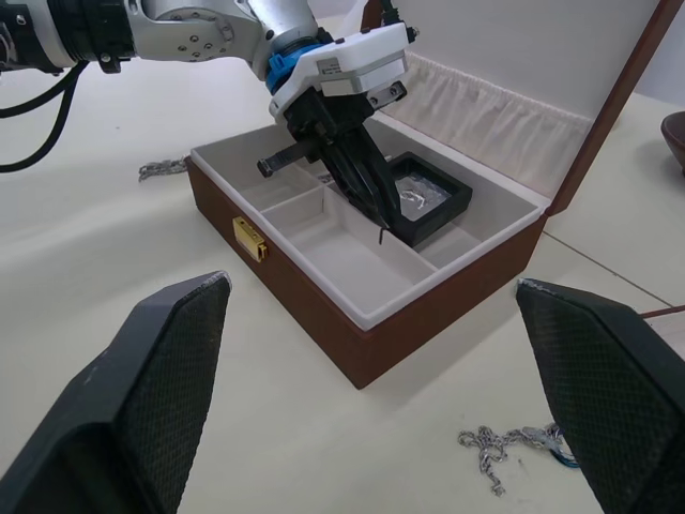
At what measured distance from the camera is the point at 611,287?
1.015 feet

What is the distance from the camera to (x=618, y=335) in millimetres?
69

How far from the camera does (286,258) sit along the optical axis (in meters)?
0.251

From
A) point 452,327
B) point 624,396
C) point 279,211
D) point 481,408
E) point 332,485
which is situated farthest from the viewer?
point 279,211

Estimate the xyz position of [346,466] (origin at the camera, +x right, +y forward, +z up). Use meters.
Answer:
(0.003, 0.210, -0.105)

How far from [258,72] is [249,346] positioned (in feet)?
0.665

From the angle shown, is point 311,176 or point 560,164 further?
point 311,176

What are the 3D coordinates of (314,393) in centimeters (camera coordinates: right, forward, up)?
(-1.5, 24.0, -7.8)

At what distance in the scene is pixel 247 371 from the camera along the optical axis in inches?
9.79

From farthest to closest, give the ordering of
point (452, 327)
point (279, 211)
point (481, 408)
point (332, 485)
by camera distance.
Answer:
point (279, 211) > point (452, 327) > point (481, 408) > point (332, 485)

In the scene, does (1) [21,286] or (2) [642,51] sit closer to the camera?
(2) [642,51]

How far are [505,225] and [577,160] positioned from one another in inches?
2.72

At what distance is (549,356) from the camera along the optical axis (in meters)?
0.089

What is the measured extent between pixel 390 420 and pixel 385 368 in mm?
30

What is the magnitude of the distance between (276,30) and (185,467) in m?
0.289

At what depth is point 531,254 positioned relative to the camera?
12.05 inches

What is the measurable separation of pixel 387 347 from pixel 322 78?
0.163m

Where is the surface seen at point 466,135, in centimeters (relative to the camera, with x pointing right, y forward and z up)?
(10.5, 34.6, 10.2)

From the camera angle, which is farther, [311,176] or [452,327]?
[311,176]

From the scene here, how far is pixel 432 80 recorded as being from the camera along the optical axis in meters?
0.356

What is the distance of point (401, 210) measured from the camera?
0.306 metres

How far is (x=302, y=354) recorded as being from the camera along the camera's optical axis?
0.258 meters

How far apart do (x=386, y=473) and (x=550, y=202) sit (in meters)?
0.206
